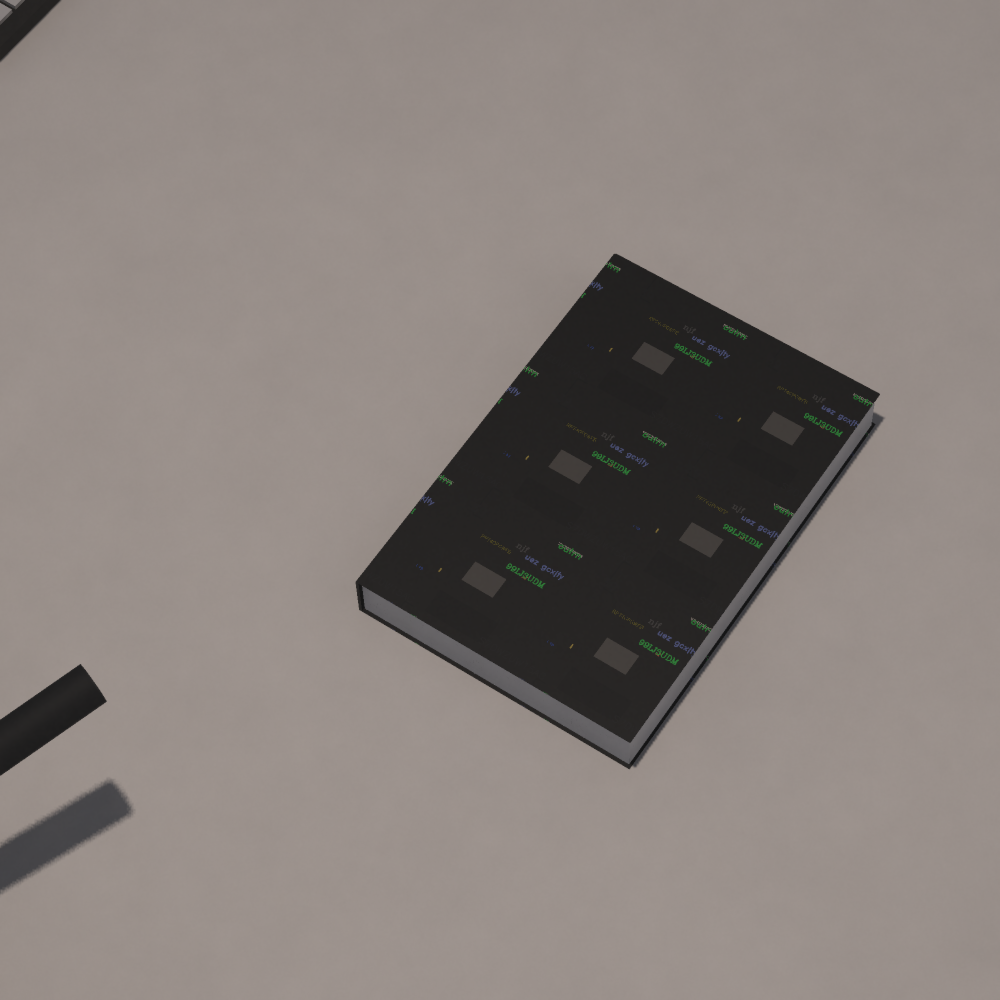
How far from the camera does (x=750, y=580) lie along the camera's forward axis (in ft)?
5.29

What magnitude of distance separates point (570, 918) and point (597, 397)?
0.29 m

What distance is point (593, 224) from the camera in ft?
5.75

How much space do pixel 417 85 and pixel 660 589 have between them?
383mm

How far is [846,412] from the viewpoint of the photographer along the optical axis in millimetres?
1648

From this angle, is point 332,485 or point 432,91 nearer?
point 332,485

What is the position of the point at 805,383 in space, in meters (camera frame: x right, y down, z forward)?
(0.165, -0.063, 1.658)

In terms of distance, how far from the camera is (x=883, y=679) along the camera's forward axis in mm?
1602

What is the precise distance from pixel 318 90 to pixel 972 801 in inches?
22.83

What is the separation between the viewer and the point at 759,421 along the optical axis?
64.83 inches

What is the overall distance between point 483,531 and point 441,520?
0.02m

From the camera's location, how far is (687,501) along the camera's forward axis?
162.2 centimetres

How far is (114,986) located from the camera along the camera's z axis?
1525 mm

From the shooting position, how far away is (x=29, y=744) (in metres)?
1.45

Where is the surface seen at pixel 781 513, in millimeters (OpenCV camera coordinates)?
(148, 7, 1617)

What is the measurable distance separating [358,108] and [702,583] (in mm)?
389

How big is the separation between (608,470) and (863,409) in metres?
0.14

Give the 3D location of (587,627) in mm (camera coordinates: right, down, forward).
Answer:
(45, 66, 1585)

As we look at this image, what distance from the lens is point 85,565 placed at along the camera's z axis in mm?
1648

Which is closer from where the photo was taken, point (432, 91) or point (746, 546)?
point (746, 546)
